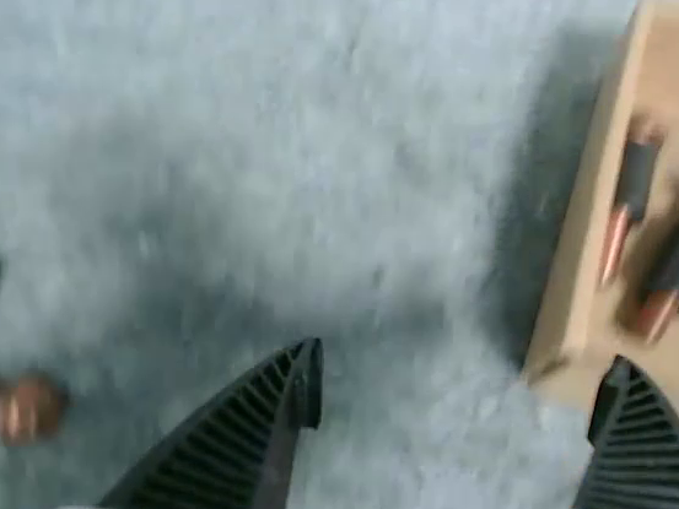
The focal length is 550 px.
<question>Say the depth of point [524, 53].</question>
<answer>240 mm.</answer>
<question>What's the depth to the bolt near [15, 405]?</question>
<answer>161 mm.</answer>
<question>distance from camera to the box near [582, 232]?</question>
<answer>162 mm.</answer>
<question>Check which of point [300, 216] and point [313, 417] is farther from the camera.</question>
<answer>Point [300, 216].</answer>
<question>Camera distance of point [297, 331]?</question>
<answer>183 mm.</answer>
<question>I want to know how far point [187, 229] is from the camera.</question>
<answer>200 mm.</answer>
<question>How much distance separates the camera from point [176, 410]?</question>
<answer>172 mm.</answer>
